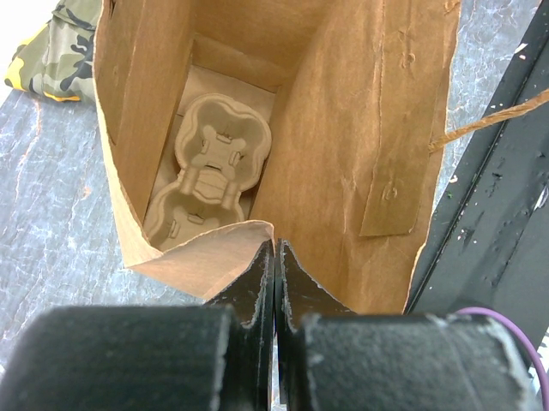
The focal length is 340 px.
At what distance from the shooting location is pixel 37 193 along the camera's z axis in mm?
516

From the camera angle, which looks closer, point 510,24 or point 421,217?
point 421,217

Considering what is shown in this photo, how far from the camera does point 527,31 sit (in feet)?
1.320

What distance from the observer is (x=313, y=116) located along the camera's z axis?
0.893 feet

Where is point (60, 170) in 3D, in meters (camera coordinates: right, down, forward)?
(-0.340, -0.056, 0.516)

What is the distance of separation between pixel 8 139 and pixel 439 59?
2.187 ft

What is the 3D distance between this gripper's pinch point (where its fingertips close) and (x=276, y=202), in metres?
0.158

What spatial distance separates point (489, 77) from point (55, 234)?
62.0 centimetres

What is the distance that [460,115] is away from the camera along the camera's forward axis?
0.395 m

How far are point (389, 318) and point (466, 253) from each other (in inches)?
14.80

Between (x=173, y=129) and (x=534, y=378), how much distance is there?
454 mm

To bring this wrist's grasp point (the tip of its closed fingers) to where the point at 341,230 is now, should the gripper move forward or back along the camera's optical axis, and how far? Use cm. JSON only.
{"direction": "forward", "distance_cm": 5.0}

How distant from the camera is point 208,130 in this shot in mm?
388

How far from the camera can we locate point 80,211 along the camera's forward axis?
0.488 meters

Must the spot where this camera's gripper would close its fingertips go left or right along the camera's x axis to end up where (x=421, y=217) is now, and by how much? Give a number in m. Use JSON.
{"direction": "right", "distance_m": 0.066}

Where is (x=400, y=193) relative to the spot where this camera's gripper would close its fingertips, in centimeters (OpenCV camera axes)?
(6.1, -2.5, 1.5)

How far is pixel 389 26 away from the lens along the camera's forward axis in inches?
7.84

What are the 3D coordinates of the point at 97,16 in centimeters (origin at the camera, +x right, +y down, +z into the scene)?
(-28.9, -30.2, 52.7)

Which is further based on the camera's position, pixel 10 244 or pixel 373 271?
pixel 10 244

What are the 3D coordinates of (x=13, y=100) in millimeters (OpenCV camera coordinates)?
(-464, -185, 579)

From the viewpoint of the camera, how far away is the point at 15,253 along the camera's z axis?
1.633ft

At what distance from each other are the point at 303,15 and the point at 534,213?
308 mm

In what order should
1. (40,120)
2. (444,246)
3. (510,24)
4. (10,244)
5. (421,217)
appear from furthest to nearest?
(40,120) → (10,244) → (510,24) → (444,246) → (421,217)

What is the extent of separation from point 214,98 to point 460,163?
29.0 cm

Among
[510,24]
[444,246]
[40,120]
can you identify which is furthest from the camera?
[40,120]

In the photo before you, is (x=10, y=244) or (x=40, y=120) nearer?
(x=10, y=244)

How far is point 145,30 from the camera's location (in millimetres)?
202
